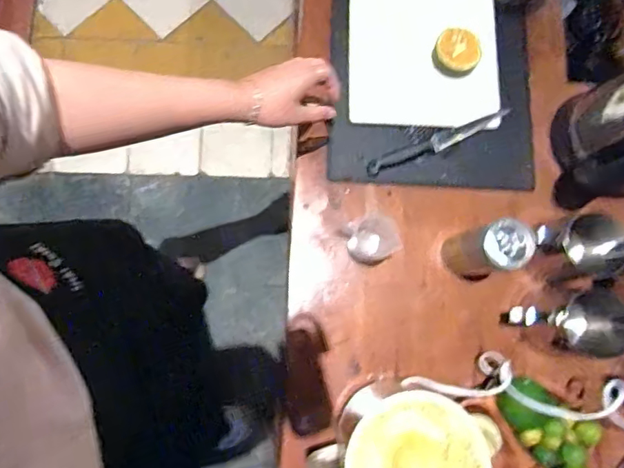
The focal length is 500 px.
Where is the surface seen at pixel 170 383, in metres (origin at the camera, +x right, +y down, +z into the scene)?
(-0.345, 0.361, 1.230)

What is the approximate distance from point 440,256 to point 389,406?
0.24 meters

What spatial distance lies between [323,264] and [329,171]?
0.415 ft

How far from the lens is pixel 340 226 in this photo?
678mm

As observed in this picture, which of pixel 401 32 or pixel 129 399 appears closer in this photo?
pixel 401 32

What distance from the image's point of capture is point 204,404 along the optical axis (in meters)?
1.22

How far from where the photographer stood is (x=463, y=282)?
67.7cm

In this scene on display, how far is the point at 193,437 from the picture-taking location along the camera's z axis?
1200mm

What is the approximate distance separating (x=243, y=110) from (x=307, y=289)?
266 millimetres

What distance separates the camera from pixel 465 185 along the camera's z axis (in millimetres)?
702

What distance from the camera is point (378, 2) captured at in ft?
2.34

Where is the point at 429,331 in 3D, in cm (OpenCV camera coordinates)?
(15.3, 12.5, 66.4)

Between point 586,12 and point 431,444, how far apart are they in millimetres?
665

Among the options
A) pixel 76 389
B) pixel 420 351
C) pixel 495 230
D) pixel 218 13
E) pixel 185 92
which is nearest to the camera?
pixel 76 389

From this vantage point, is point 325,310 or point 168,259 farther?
point 168,259

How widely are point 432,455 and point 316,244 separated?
0.936 ft

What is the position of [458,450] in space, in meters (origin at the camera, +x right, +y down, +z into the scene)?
(0.143, 0.211, 0.511)

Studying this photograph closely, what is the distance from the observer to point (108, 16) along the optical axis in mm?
1343

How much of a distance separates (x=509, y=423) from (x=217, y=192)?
2.996 ft

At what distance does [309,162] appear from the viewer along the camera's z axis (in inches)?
26.98

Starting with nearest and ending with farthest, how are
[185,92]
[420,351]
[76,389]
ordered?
[76,389] < [185,92] < [420,351]

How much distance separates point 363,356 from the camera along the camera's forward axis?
0.65 meters

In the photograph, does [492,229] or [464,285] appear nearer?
[492,229]
